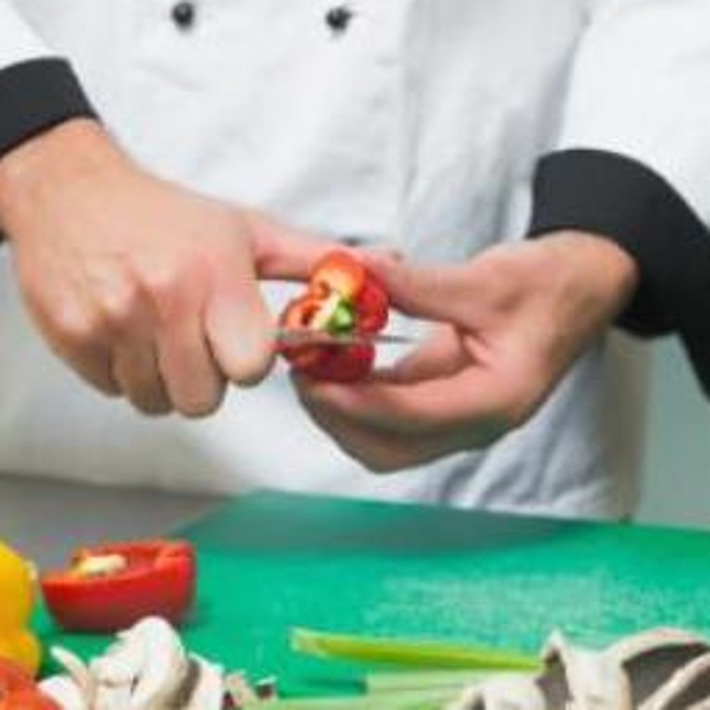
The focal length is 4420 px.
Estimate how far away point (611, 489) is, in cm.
240.6
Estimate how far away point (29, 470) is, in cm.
235.0
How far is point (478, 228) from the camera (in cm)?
231.7
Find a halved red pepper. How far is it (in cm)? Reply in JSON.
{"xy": [123, 586], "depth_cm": 202.4}
